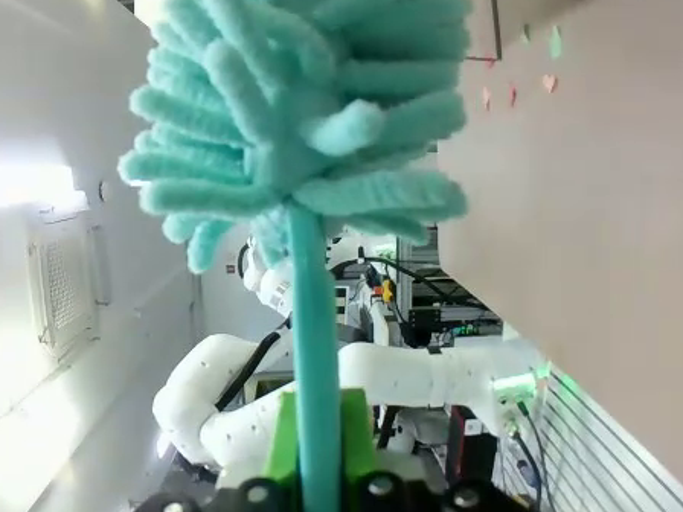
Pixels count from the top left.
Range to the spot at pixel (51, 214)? 281 cm or so.
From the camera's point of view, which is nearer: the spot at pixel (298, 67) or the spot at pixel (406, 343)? The spot at pixel (298, 67), it seems.
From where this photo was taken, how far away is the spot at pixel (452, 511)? Maybe 9 cm.
